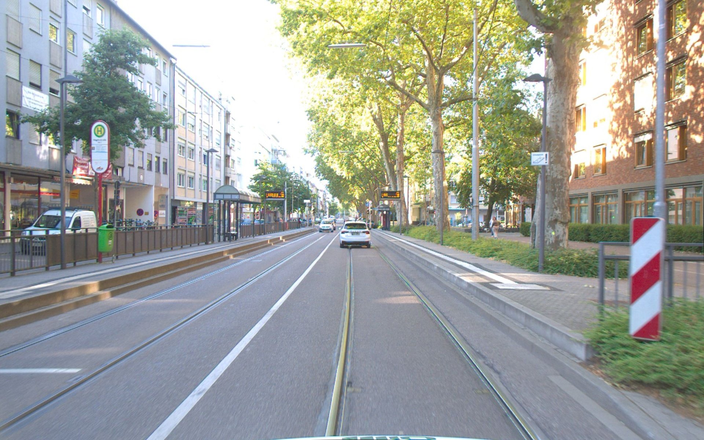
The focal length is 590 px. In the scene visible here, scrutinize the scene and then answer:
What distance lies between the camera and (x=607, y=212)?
3822 centimetres

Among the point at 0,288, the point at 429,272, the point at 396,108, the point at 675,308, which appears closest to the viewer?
the point at 675,308

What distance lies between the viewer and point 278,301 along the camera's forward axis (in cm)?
1074

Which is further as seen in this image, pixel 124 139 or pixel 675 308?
pixel 124 139

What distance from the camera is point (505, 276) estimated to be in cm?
1238

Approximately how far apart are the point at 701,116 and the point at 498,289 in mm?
23093

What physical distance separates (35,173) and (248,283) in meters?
19.2

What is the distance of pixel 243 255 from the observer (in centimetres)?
2519

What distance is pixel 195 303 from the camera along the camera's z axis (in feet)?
35.6

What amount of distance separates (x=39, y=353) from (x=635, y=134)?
34.0 m

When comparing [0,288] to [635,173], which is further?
[635,173]

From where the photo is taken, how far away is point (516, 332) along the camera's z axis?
7543mm

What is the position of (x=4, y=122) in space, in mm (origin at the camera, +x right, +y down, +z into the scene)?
(-16735, -4250, 28088)

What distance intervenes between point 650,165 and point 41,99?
3295cm

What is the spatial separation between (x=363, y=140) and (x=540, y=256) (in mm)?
65030

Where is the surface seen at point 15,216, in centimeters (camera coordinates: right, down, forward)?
(-1744, 1, 3017)

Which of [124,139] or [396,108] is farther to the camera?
[396,108]

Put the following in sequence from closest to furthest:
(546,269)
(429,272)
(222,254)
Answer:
(546,269)
(429,272)
(222,254)

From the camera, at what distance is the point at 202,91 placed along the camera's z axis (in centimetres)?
6395

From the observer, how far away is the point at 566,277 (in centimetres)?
1274

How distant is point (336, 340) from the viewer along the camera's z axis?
7.50m

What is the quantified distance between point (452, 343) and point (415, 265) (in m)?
11.9

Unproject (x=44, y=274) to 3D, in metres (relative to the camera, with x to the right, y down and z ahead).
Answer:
(-6.85, 1.21, 12.96)
